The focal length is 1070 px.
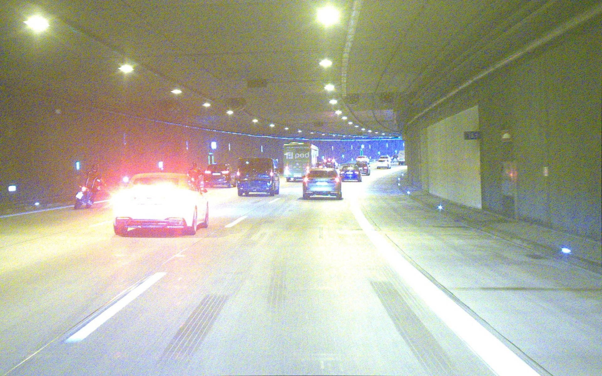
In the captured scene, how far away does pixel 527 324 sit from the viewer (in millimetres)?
10540

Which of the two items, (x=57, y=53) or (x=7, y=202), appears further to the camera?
(x=7, y=202)

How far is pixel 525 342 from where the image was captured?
9488mm

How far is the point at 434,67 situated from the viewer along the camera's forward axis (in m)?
40.9

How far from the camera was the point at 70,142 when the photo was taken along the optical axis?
45.7 m

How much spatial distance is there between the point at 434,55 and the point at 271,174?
18085 mm

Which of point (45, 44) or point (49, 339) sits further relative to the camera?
point (45, 44)

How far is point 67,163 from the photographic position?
4495 centimetres

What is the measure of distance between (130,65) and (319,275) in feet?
68.8

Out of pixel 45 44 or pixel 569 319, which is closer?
pixel 569 319

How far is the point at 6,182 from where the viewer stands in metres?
36.9

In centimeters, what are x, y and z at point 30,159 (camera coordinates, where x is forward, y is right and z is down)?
(3970, -993, -91)

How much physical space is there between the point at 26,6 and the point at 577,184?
1210cm

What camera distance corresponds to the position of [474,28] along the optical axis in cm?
2885

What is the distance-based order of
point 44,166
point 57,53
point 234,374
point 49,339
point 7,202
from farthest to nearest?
point 44,166 > point 7,202 > point 57,53 > point 49,339 > point 234,374

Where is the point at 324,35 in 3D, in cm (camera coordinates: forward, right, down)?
(2966, 72, -407)

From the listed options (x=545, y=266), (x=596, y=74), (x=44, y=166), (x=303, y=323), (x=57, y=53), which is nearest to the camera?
(x=303, y=323)

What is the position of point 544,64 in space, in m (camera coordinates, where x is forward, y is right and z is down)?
(24.53, 5.60, -2.73)

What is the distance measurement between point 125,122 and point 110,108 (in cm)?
428

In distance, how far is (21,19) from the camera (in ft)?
81.1

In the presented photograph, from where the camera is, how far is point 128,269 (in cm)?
1586

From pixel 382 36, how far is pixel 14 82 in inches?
577

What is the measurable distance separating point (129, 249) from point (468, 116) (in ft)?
70.3
